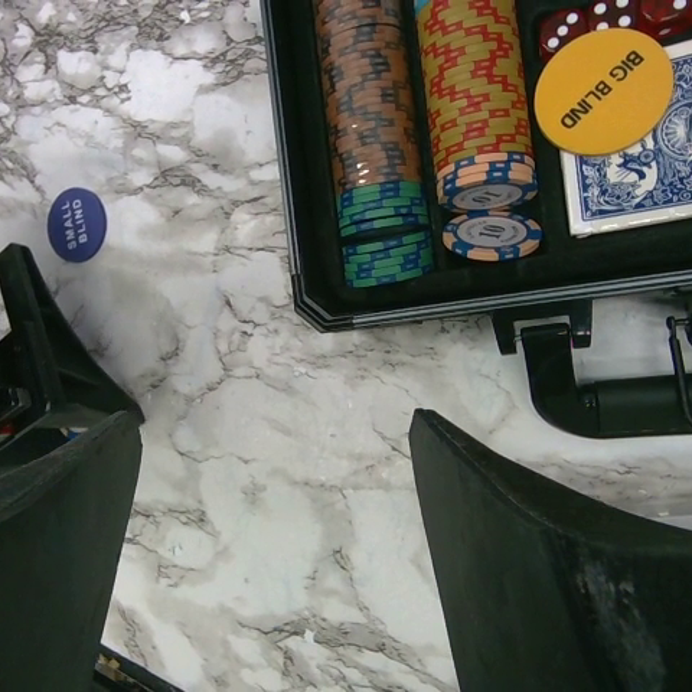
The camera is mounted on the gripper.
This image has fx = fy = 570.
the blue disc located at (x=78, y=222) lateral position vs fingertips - 133 mm left
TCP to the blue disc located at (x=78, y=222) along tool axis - 214 mm
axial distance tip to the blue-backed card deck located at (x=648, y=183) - 104 mm
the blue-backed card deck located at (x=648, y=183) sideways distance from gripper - 140 mm right
